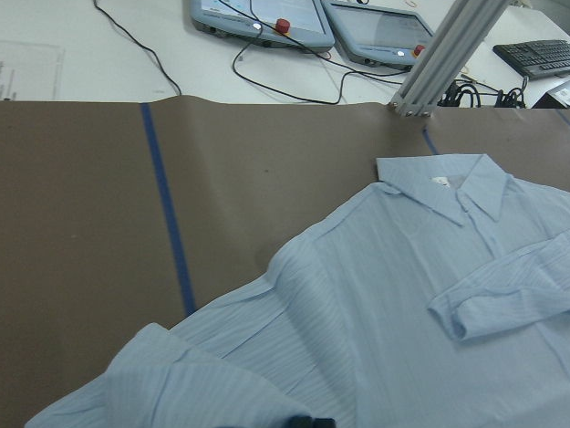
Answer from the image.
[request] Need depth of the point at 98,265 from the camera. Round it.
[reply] 36 cm
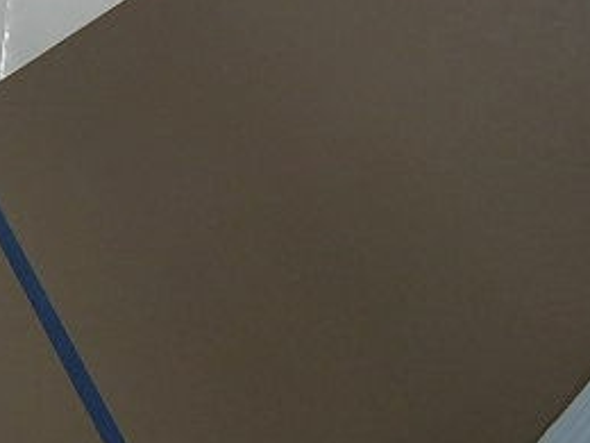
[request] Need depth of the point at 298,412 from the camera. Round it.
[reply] 52 cm
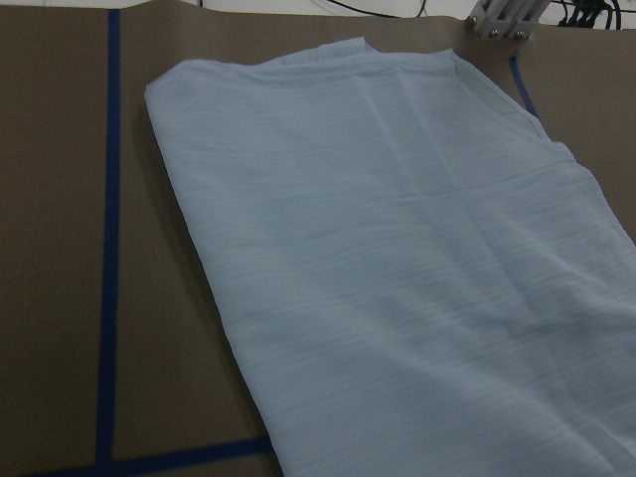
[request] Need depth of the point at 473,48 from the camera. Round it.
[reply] 49 cm
